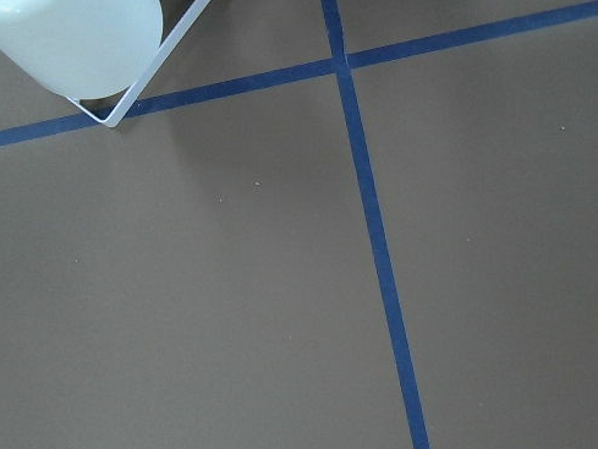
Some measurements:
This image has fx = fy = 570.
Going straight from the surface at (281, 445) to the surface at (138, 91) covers 24.3 cm.
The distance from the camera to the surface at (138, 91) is 36.6 cm.
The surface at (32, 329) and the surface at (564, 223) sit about 34.5 cm from each other.
